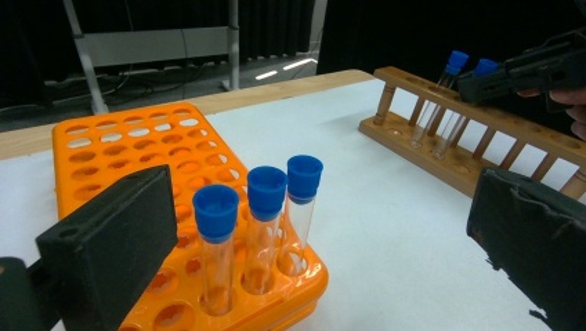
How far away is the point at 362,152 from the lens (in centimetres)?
36.8

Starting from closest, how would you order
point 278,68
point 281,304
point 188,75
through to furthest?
point 281,304 → point 188,75 → point 278,68

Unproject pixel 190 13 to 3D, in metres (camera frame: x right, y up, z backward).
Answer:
(-0.653, 0.969, -1.886)

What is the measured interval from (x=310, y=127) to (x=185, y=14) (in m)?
1.861

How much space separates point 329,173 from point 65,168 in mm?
234

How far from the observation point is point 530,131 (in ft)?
0.880

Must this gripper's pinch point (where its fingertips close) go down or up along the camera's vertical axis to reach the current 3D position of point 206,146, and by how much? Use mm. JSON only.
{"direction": "up", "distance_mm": 24}

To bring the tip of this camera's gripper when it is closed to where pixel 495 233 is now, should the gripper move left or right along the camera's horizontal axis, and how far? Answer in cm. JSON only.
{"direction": "right", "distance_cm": 4.2}

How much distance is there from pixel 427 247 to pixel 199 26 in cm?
211.3

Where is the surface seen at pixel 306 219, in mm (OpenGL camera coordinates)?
(7, -27, -152)

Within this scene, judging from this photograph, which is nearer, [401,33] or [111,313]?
[111,313]

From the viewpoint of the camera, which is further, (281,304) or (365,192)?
(365,192)

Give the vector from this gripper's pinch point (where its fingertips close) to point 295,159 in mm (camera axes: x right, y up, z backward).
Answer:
(-9, 11, -28)

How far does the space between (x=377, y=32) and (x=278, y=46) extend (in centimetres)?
135.8

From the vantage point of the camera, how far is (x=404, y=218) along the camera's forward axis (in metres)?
0.283

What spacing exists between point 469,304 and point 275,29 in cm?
244.0

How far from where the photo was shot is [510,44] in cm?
86.6

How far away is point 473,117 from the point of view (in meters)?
0.294

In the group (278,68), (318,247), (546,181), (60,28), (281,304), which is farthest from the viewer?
(278,68)

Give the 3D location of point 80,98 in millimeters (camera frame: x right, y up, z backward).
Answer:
(-1187, 377, -1663)

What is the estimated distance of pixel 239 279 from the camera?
164 mm

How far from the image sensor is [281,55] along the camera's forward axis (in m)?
2.525

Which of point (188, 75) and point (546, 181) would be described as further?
point (188, 75)

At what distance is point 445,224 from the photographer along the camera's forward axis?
0.932ft

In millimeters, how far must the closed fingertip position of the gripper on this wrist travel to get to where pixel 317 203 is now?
177

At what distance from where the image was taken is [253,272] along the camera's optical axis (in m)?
0.151

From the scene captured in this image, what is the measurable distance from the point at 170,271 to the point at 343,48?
144.7 centimetres
